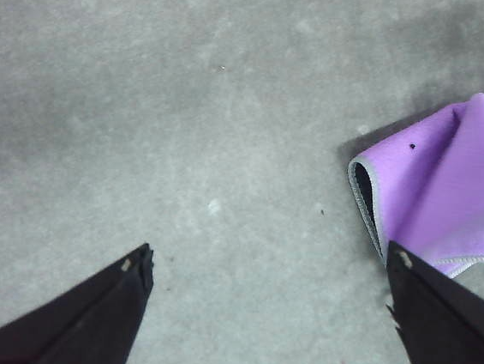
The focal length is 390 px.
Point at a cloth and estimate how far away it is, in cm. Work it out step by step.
Pixel: (439, 187)
Opposite edges: (421, 121), (480, 261)
Apparent size = sqrt((480 - 421)**2 + (261 - 121)**2) = 152 px
Actual size ~ 11.7 cm
Depth = focal length * actual size / apparent size = 390 * 11.7 / 152 = 30.0 cm
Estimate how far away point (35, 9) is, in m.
0.24
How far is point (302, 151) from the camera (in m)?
0.29
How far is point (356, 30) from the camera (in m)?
0.30
